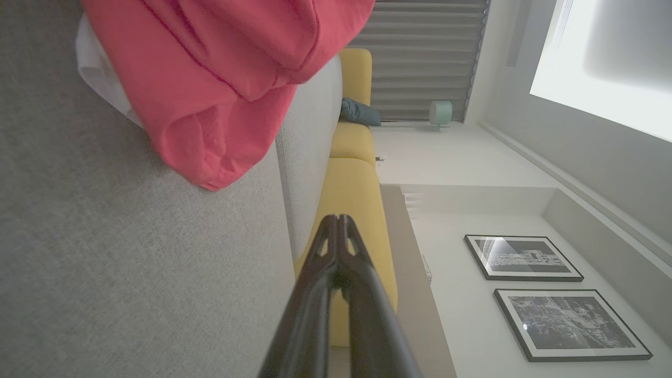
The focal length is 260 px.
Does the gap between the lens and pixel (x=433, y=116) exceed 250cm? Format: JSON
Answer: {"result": true}
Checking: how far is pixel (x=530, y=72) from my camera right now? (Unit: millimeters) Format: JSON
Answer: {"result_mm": 2806}
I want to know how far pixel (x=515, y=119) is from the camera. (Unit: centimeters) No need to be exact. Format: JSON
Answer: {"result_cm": 307}
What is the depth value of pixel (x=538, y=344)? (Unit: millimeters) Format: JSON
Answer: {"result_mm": 1255}
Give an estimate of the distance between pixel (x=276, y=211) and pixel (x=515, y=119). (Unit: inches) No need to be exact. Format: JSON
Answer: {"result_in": 144}
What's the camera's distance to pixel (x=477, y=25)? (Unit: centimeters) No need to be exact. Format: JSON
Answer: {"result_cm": 316}
